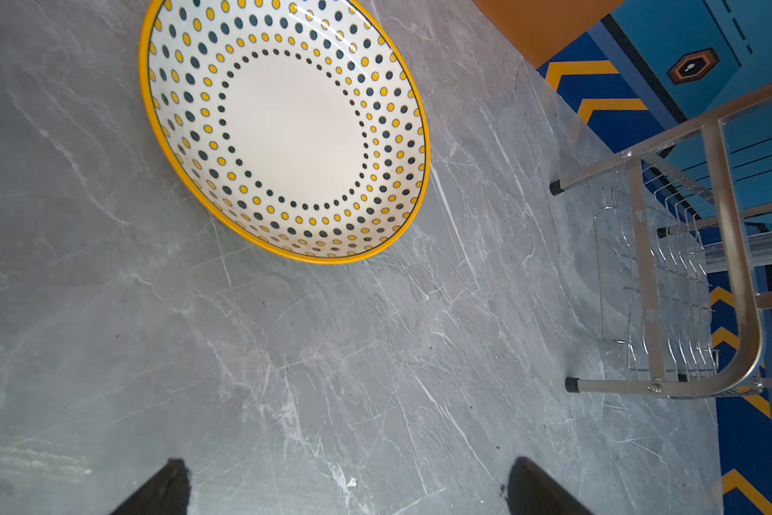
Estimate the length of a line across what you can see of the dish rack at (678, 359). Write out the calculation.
True size ≈ 23.4 cm
Edge pixels: (692, 119), (710, 396)
Apparent size = √((710 − 692)² + (396 − 119)²) = 278 px
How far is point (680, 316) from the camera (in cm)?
56.6
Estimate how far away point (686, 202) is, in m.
0.625
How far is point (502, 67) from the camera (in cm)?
41.0
